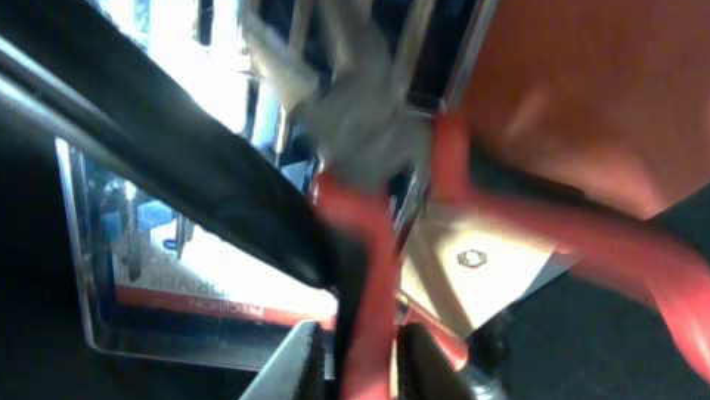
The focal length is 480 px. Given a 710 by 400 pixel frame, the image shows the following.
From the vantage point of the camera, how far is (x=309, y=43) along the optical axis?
92 mm

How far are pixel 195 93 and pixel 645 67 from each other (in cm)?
8.7

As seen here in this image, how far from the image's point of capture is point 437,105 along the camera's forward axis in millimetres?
98

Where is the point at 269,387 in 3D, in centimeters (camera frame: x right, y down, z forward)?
(-1.2, 2.6, 6.7)

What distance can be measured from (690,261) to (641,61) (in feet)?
0.137

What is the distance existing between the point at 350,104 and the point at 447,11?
0.025 m

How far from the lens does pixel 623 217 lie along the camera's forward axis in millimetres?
99

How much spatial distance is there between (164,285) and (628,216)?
11.3 cm

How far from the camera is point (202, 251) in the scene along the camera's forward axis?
0.398ft

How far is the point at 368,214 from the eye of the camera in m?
0.088

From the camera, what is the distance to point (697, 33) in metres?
0.082

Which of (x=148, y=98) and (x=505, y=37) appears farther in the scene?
(x=505, y=37)

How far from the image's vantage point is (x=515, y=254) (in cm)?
11.5

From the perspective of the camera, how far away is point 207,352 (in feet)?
0.448

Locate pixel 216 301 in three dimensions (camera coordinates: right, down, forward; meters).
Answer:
(-0.038, 0.028, 0.133)

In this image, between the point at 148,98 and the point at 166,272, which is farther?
the point at 166,272

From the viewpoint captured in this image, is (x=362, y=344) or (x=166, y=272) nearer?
(x=362, y=344)
